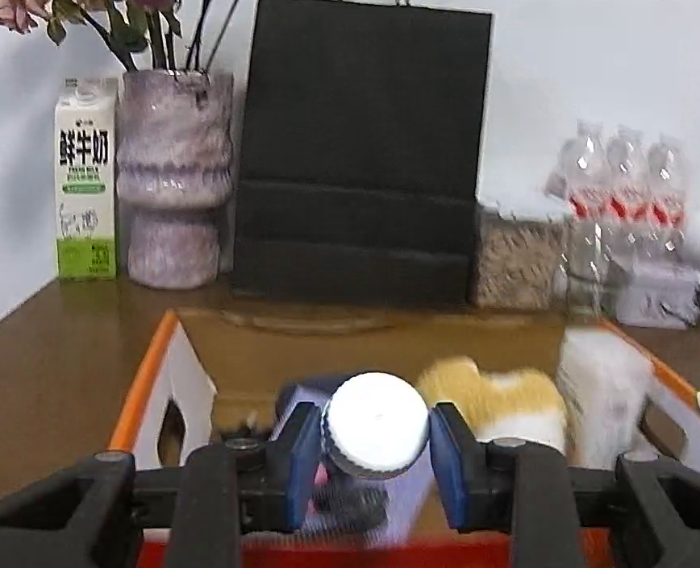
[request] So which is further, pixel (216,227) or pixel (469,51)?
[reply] pixel (216,227)
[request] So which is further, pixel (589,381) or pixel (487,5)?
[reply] pixel (487,5)
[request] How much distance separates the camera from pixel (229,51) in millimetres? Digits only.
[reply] 691
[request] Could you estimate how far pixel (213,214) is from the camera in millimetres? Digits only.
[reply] 674
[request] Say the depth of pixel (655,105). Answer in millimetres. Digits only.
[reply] 719
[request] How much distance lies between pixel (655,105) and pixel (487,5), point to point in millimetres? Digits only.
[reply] 269
